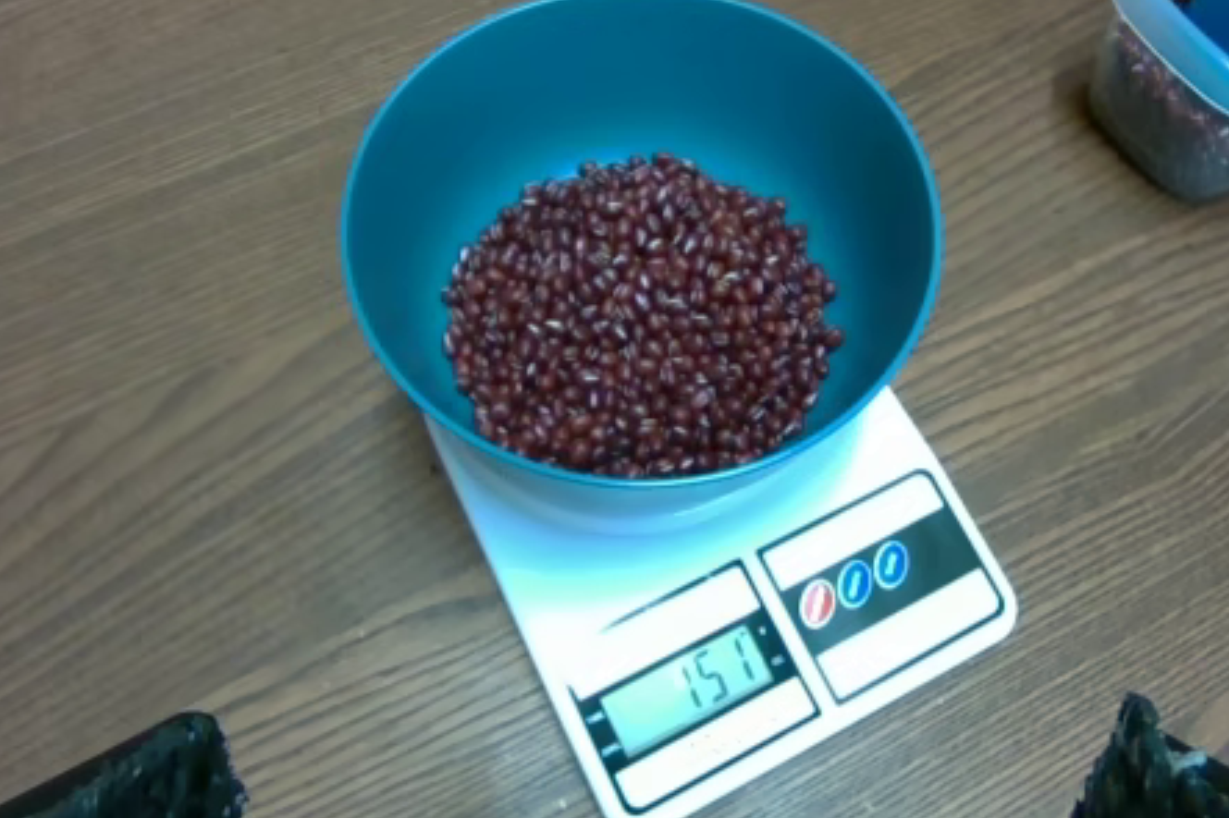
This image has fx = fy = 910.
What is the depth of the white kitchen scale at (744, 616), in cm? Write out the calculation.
Physical size ~ 15.2 cm
Edge pixels: (522, 637), (926, 446)
Size in pixels = sqrt((926 - 522)**2 + (637 - 446)**2) = 447 px
Depth = focal length * physical size / size in pixels = 910 * 15.2 / 447 = 30.9 cm
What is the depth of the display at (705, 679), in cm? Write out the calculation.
Physical size ~ 5.1 cm
Edge pixels: (614, 727), (759, 652)
Size in pixels = sqrt((759 - 614)**2 + (727 - 652)**2) = 163 px
Depth = focal length * physical size / size in pixels = 910 * 5.1 / 163 = 28.5 cm
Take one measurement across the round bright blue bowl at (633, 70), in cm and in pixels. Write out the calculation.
Physical size ~ 16.6 cm
Edge pixels: (342, 242), (941, 242)
Size in pixels = 941 - 342 = 599 px
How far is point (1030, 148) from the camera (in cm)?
39.6
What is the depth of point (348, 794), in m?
0.284
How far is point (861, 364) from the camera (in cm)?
28.0
